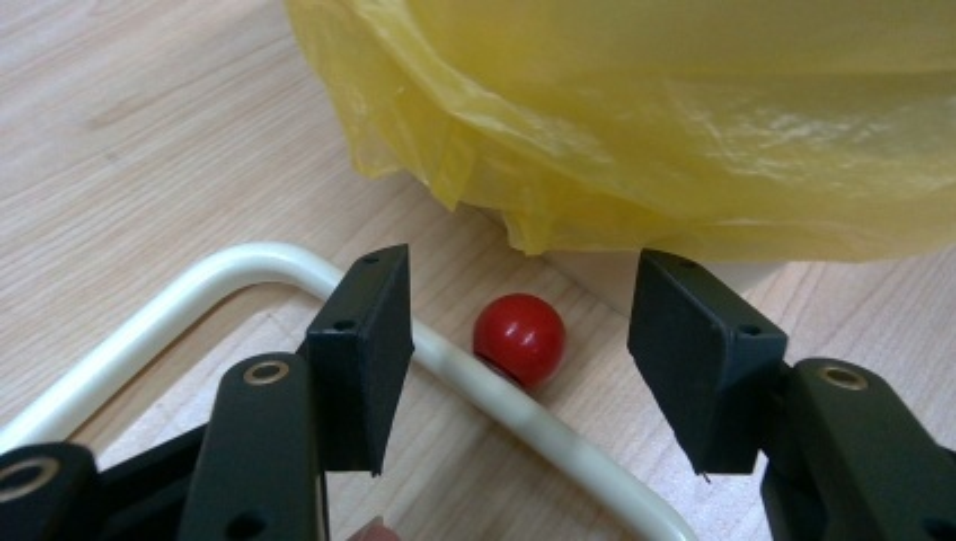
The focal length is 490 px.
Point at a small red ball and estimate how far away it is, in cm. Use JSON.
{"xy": [519, 339], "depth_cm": 12.4}
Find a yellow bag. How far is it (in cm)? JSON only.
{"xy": [677, 125], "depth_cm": 6.6}
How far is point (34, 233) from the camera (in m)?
0.155
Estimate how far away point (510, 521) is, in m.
0.124
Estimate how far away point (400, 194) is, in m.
0.166
